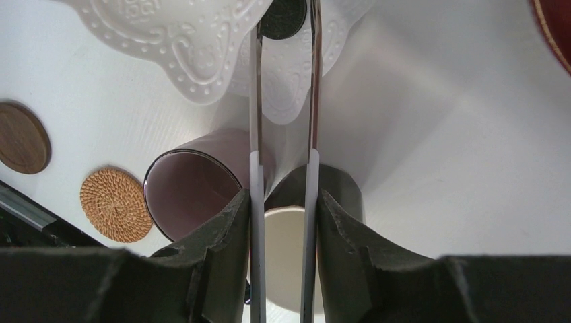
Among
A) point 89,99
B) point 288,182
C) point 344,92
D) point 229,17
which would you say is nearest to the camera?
point 229,17

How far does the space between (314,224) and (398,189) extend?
0.17 m

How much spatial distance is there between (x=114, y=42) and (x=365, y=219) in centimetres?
24.8

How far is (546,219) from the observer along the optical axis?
0.811 feet

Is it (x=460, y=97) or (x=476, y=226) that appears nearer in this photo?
(x=460, y=97)

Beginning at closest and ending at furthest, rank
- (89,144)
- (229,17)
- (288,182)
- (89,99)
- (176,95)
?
1. (229,17)
2. (288,182)
3. (176,95)
4. (89,99)
5. (89,144)

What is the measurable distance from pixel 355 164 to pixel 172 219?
167mm

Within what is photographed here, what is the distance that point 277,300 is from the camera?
7.85 inches

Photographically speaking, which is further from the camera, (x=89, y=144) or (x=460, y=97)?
(x=89, y=144)

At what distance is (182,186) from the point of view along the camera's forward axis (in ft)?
0.81

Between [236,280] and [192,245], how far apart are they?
0.02 m

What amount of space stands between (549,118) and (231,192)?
0.916 ft

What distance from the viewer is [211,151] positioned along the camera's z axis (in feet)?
0.68

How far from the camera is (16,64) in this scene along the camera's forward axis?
318 millimetres

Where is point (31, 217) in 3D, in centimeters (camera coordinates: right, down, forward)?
(-35.4, 7.8, 39.7)

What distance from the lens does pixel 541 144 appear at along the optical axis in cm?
22.9

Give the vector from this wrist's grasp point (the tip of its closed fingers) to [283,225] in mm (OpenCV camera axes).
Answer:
(-1, 22, 28)

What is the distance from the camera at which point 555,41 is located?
18.8 centimetres

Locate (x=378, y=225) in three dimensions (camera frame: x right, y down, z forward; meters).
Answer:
(0.089, 0.062, 0.285)

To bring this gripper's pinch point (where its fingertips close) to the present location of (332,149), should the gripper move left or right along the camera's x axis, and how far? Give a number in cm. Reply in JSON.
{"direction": "right", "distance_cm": 4.3}

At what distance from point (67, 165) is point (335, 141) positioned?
12.82 inches

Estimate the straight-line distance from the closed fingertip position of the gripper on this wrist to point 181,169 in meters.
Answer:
0.13

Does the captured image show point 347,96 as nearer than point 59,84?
Yes

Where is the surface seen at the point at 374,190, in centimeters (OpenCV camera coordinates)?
(8.2, 2.8, 27.4)

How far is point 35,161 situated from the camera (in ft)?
1.16

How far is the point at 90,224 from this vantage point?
0.38 m

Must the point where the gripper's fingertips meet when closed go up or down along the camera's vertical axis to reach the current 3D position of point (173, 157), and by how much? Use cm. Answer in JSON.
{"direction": "up", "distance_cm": 2.0}
